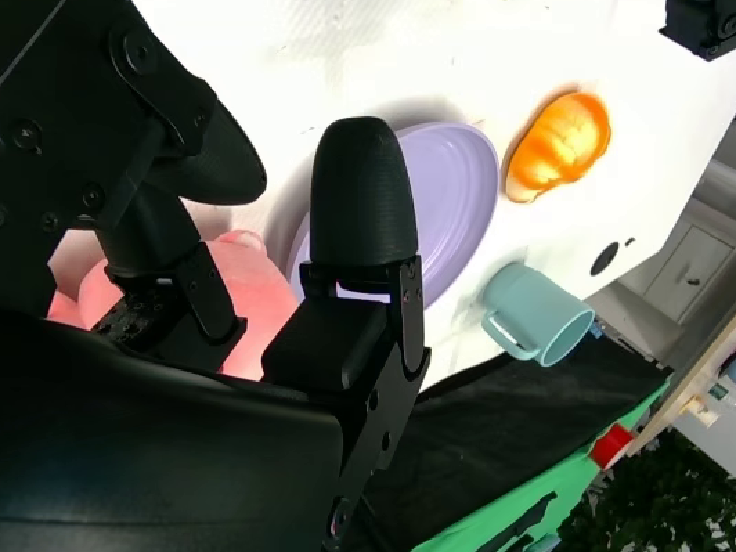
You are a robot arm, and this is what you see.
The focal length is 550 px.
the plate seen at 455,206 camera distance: 461mm
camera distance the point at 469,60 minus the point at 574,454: -631mm
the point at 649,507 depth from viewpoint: 3820mm
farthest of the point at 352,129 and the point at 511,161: The point at 511,161
